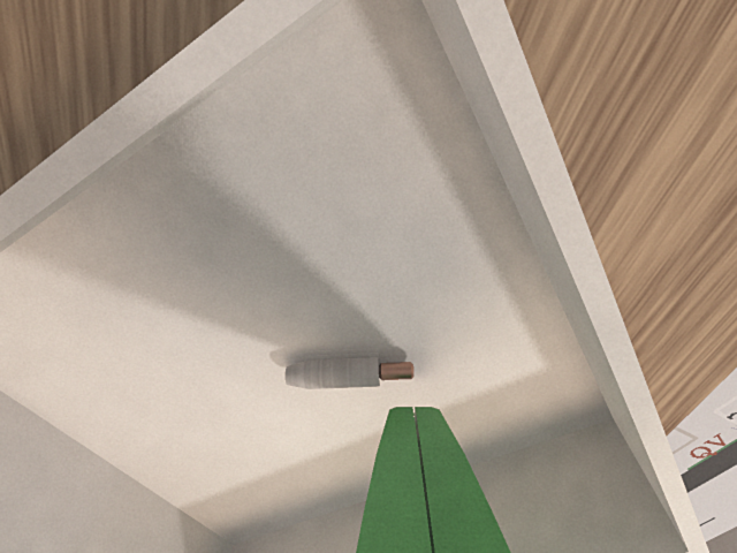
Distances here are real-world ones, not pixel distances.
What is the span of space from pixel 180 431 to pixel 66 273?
7.1 cm

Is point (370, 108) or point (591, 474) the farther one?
point (591, 474)

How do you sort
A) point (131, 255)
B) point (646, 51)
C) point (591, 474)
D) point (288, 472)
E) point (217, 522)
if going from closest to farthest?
point (646, 51) → point (131, 255) → point (591, 474) → point (288, 472) → point (217, 522)

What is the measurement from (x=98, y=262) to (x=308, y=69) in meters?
0.08

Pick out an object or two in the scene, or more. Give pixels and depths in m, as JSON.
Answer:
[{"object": "plug", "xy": [346, 373], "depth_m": 0.133}, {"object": "tray", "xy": [309, 263], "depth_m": 0.121}]

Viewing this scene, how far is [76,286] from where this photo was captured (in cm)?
12.7

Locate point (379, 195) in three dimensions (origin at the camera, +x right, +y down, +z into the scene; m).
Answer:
(0.003, -0.021, 0.110)

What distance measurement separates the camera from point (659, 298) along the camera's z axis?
13.0 centimetres

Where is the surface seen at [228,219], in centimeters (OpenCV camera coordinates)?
(-3.7, -1.5, 11.4)

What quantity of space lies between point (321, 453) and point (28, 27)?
0.503 ft

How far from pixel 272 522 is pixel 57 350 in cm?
11.8

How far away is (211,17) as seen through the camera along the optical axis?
0.09 metres

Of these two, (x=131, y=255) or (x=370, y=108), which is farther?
(x=131, y=255)

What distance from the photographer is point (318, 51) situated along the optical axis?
0.09 metres

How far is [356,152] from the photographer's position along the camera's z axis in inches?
4.11

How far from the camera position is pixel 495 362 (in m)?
0.14

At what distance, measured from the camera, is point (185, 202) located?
11.2 cm

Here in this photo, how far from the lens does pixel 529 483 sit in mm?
154
